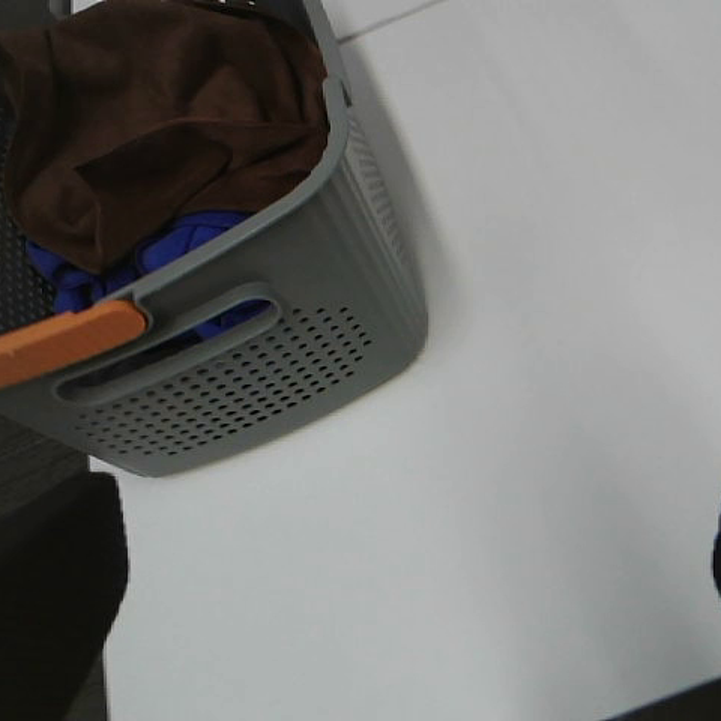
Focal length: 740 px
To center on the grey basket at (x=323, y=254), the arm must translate left.
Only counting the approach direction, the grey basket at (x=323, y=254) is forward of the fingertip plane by 253mm.
